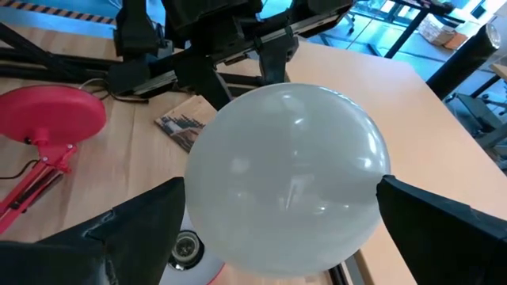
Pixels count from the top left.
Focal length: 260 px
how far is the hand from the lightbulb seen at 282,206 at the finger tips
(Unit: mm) 8 millimeters
